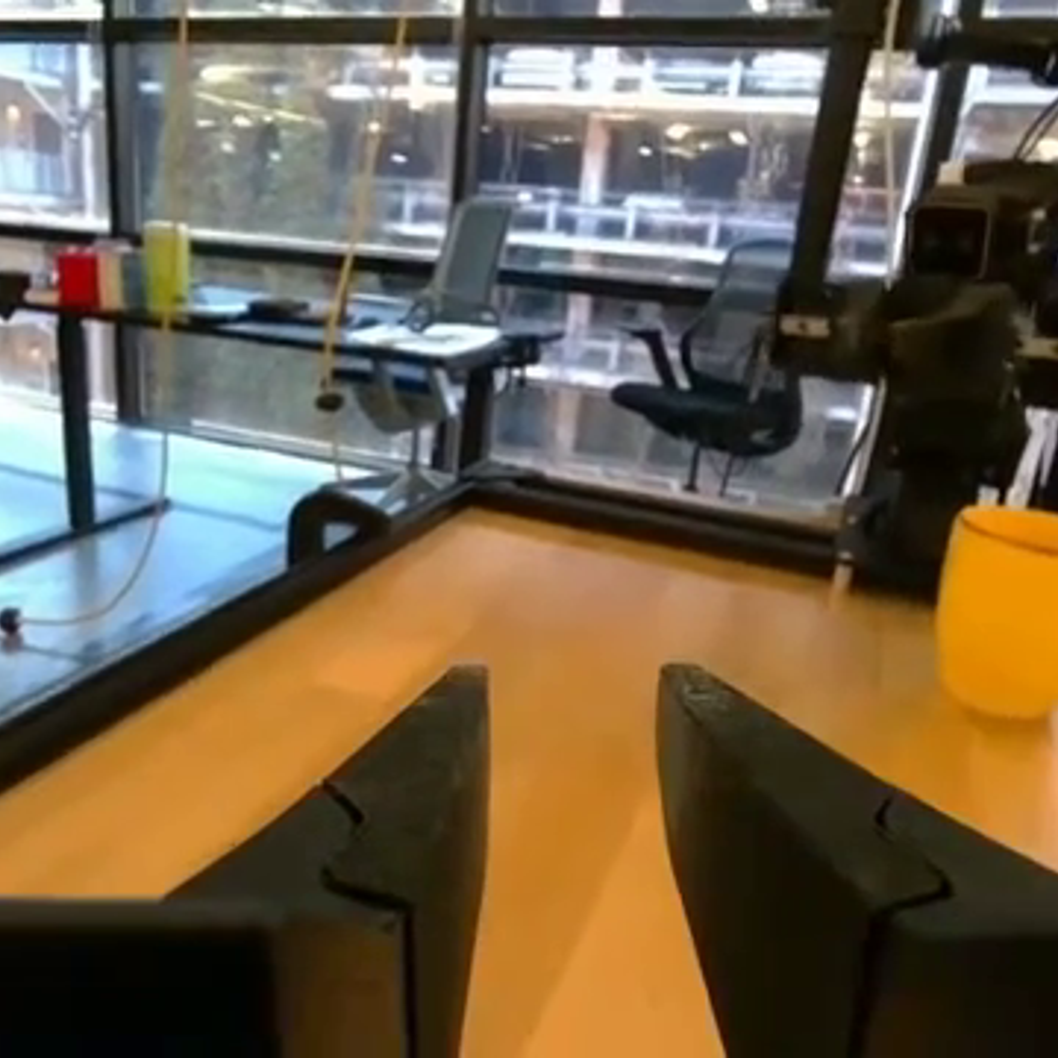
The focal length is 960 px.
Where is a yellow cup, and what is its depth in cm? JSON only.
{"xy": [1030, 592], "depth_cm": 49.6}
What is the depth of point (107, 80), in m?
3.622
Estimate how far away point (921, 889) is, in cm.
5.9
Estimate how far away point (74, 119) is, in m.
3.741
